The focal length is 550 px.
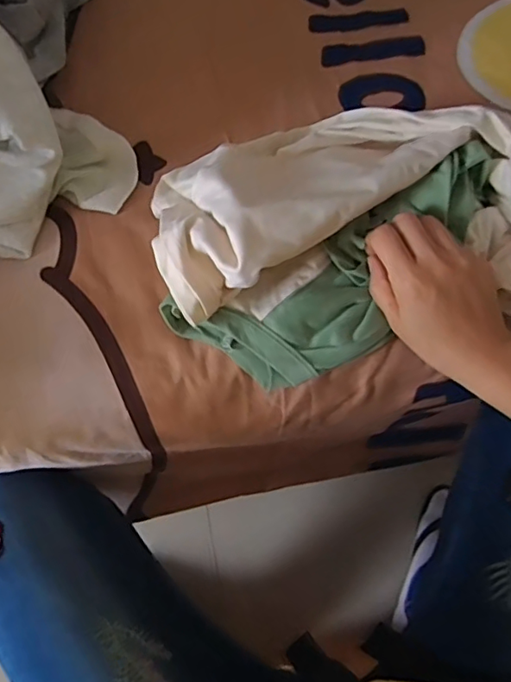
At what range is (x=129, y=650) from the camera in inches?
17.35

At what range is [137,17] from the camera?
56.7 cm

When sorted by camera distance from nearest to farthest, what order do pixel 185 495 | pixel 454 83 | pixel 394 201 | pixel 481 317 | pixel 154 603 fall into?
pixel 481 317 < pixel 394 201 < pixel 154 603 < pixel 454 83 < pixel 185 495

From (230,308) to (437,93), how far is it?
31.4cm

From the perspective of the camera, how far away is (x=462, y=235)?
0.430m

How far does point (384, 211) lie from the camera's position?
0.434 meters

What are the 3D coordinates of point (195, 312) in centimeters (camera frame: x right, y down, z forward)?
(-4.4, -2.1, 39.4)

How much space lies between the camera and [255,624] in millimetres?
817

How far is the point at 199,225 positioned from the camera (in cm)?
38.1

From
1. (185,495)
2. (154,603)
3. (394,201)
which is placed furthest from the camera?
(185,495)

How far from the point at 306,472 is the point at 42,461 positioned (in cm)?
32.0

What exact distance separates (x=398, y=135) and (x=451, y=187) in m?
0.071

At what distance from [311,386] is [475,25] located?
0.419 metres

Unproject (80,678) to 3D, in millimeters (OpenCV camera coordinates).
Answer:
(-134, 258, 426)

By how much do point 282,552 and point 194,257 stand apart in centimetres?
62.6

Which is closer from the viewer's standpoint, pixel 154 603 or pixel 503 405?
pixel 503 405

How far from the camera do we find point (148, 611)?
0.470 m

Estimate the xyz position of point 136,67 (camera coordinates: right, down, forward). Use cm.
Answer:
(-12.0, -27.6, 53.9)

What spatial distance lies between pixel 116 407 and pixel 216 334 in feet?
0.315

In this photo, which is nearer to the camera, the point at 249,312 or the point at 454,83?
the point at 249,312

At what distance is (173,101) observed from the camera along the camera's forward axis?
522 millimetres

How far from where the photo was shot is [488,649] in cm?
48.6
